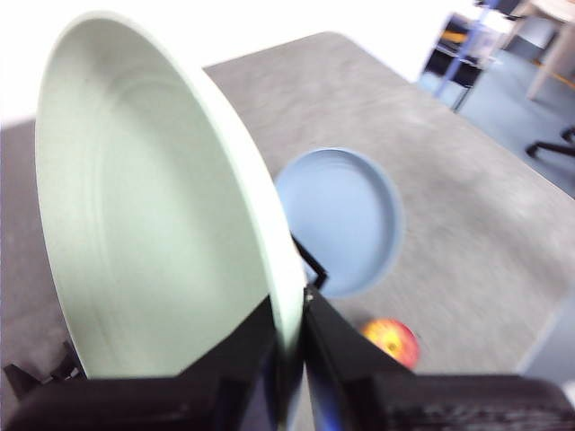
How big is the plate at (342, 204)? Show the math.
True size ~ 18.7 cm
Edges: (314, 150), (378, 279)
Apparent size = sqrt((378 - 314)**2 + (279 - 150)**2) = 144 px
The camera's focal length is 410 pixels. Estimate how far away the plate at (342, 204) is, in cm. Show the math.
Depth = focal length * true size / apparent size = 410 * 18.7 / 144 = 53.2 cm
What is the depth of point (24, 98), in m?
0.642
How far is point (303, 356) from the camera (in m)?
0.110
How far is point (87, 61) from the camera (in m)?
0.170
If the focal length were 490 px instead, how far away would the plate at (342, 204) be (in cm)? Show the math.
Depth = focal length * true size / apparent size = 490 * 18.7 / 144 = 63.6 cm
